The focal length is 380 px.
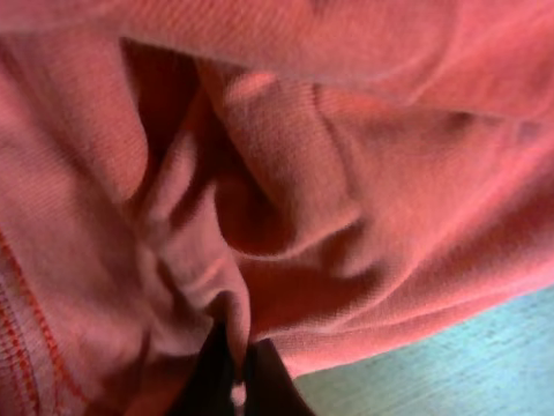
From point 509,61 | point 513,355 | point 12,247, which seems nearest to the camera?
point 12,247

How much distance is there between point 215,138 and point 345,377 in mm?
83

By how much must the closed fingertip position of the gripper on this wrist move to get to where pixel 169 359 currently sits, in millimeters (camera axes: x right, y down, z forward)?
(-19, 6, 2)

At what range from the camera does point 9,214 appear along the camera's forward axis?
0.251 ft

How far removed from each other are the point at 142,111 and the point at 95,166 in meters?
0.016

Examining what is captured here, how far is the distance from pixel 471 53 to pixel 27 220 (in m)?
0.112

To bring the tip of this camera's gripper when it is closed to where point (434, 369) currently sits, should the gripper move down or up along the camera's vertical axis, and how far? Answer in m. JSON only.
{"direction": "down", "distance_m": 0.019}

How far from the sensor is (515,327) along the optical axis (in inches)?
5.23

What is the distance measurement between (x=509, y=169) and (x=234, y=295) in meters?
0.086

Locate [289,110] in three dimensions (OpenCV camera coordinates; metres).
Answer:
(0.002, -0.022, 0.085)

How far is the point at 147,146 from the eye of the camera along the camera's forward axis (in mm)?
82

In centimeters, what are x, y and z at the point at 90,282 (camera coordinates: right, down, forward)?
(-4.5, 1.8, 8.6)

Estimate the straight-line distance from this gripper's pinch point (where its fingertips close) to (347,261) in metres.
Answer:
0.035

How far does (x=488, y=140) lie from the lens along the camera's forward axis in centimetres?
10.6

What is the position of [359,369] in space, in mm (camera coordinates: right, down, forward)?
(25, 50, 118)

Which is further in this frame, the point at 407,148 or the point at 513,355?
the point at 513,355

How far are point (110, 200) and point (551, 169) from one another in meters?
0.125

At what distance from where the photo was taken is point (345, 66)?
0.276 feet

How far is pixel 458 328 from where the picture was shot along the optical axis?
0.411 feet

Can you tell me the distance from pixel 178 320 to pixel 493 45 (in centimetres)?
10.5

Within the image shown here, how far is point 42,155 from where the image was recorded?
0.249 ft

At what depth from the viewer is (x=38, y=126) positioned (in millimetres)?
74

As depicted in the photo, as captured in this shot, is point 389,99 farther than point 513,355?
No

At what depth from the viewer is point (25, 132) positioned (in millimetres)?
74

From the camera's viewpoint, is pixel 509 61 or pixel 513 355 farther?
pixel 513 355

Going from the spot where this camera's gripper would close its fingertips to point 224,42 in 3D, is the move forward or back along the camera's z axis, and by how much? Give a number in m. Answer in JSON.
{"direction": "back", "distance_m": 0.020}

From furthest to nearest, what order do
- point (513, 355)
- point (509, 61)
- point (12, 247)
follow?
point (513, 355)
point (509, 61)
point (12, 247)
